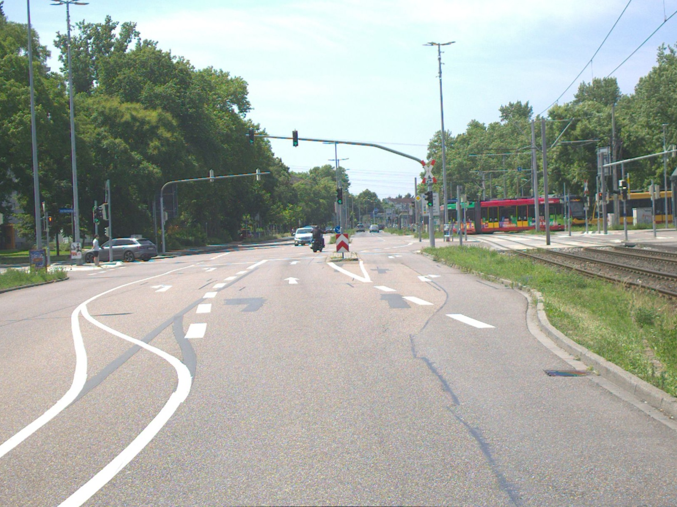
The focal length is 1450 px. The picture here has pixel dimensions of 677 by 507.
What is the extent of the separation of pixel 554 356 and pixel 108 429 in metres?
6.66

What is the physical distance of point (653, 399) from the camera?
40.5 ft

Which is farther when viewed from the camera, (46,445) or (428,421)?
(428,421)

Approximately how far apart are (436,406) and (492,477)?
3.44 metres

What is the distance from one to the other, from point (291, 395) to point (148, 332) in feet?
28.7

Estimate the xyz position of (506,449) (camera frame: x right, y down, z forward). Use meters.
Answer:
(1.15, 1.33, 9.91)

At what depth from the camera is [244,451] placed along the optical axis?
9.98m

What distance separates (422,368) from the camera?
15.5 meters

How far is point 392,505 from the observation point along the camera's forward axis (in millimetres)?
7934

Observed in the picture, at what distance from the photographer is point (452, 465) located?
9336 mm

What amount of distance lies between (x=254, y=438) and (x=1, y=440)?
6.30 feet

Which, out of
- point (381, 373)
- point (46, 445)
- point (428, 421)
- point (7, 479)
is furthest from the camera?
point (381, 373)

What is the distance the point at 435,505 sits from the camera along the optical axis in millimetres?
7975

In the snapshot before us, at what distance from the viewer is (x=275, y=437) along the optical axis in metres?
10.6

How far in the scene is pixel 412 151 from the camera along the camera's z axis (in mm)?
76035

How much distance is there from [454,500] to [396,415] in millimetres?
3615

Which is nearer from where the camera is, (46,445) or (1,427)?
(46,445)

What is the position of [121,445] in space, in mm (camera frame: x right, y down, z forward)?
(-1555, 1365, 10392)

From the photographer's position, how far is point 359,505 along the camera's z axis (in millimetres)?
7952

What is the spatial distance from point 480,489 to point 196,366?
7932 mm

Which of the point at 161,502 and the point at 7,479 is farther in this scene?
the point at 7,479

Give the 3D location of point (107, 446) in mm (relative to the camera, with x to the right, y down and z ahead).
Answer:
(-1628, 1355, 10223)

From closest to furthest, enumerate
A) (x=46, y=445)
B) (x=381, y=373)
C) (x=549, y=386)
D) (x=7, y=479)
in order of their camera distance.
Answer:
1. (x=7, y=479)
2. (x=46, y=445)
3. (x=549, y=386)
4. (x=381, y=373)
